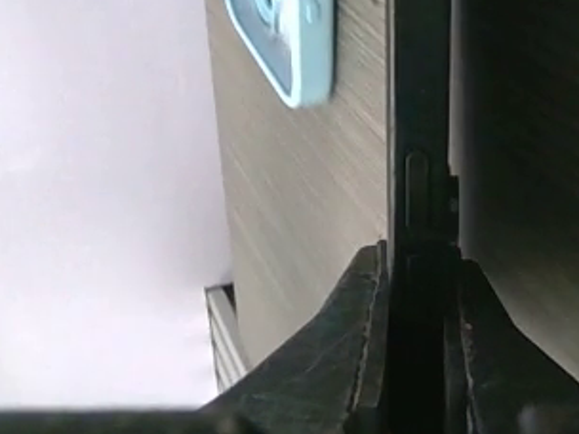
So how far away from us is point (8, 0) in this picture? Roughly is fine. About 45 cm.
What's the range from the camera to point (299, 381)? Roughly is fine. About 9 cm.
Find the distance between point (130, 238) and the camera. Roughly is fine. About 54 cm.
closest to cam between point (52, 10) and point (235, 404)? Point (235, 404).
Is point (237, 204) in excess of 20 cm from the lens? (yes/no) Yes.
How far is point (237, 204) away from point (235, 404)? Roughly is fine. About 33 cm.
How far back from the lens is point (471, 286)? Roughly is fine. About 12 cm.
